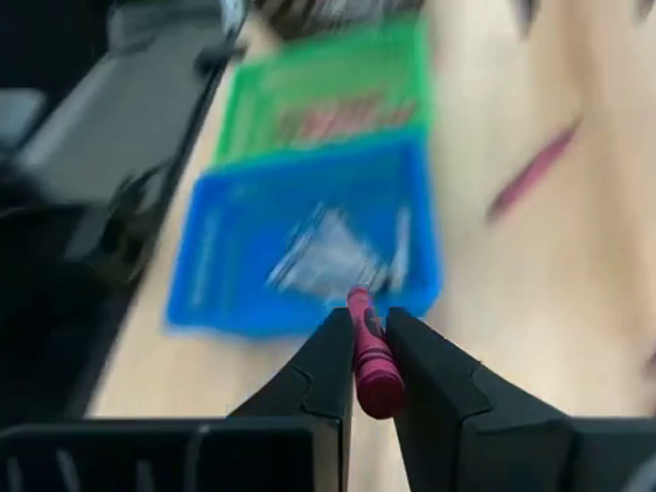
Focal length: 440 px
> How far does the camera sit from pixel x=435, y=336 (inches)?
3.5
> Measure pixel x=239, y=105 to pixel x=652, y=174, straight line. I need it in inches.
11.6
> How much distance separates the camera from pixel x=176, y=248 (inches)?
13.9
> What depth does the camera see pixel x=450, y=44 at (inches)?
15.5
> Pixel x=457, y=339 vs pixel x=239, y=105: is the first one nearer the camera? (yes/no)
Yes.
